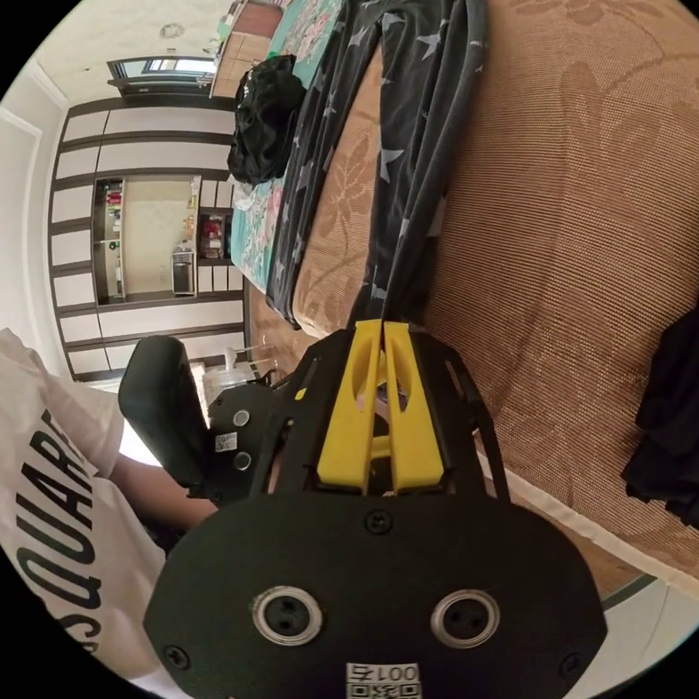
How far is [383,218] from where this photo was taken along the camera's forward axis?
0.915 feet

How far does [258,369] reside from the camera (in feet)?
10.856

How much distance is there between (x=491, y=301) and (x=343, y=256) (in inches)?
9.75

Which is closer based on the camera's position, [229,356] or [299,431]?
[299,431]

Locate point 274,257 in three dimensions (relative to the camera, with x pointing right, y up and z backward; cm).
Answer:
(-20.8, 24.4, -63.0)

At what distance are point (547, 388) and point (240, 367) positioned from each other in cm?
325.4

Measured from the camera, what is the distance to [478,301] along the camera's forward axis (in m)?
0.202

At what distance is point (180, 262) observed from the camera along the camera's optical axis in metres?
2.984

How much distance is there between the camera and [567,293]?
5.42 inches

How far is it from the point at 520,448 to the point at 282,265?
580mm

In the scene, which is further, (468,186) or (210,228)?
(210,228)

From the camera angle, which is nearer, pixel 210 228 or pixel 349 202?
pixel 349 202

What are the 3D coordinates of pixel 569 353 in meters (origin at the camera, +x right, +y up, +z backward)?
(0.166, -0.007, -0.143)

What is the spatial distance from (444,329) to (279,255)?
0.492 m

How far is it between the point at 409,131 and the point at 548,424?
34.6cm

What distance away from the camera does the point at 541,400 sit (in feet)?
0.542

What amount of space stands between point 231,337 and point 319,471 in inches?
165.60

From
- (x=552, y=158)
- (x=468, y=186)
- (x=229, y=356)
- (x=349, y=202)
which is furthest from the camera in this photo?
(x=229, y=356)

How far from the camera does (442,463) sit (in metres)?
0.064

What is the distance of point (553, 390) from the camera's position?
15.6 centimetres

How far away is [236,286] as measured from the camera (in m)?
3.530

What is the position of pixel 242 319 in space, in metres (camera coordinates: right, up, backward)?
(-1.713, 0.454, -3.801)

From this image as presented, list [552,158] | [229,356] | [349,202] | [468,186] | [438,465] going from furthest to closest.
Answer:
[229,356], [349,202], [468,186], [552,158], [438,465]
